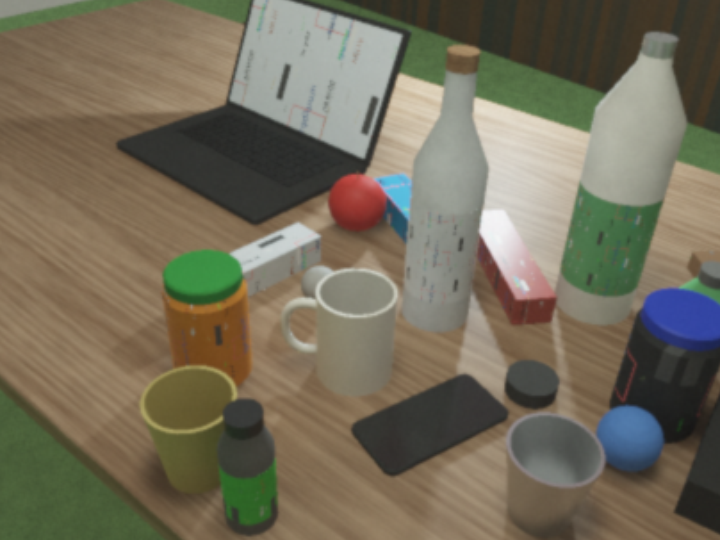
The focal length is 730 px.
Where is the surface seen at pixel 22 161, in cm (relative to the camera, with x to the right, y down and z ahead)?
(-51.0, -16.5, 111.2)

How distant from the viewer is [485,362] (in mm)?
770

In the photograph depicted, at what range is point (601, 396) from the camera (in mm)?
734

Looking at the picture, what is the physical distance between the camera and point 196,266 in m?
0.68

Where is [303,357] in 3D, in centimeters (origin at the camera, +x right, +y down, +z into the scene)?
(-5.9, 9.1, 76.9)

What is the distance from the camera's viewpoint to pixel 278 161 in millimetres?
1109

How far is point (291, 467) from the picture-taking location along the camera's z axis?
0.65 m

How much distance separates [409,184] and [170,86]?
0.61 metres

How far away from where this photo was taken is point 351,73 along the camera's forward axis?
1113 mm

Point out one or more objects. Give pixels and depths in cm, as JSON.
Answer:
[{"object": "jar", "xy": [207, 312], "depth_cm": 65.7}, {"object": "mug", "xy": [344, 337], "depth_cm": 68.3}, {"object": "box", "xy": [514, 271], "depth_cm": 84.5}]

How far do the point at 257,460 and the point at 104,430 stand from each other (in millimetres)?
208

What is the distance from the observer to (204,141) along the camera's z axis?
115.6 centimetres

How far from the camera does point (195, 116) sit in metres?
1.24

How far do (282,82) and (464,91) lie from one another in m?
0.59
